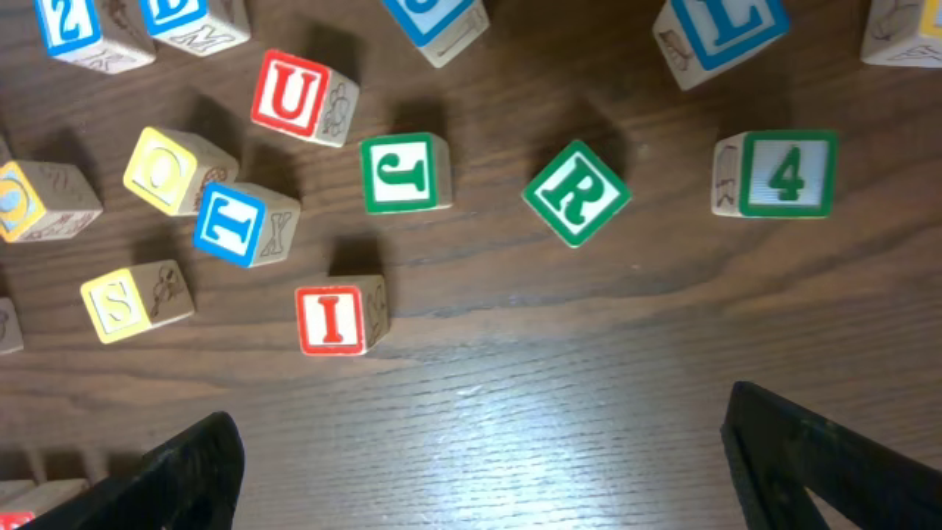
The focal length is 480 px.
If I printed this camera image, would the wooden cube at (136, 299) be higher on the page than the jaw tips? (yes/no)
yes
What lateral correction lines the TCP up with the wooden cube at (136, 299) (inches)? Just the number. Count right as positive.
-6.0
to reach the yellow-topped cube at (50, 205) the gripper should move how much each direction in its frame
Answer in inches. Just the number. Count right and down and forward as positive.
(-7.8, -0.1, +5.6)
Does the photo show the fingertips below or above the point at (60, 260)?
below
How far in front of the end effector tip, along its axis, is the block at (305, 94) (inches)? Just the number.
5.1
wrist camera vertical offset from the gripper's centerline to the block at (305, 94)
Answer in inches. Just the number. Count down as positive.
-2.1
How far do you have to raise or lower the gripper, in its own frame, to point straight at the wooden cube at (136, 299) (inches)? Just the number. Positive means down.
+1.4
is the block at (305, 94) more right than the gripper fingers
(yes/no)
no
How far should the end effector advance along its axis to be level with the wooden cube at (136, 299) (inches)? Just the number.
4.7
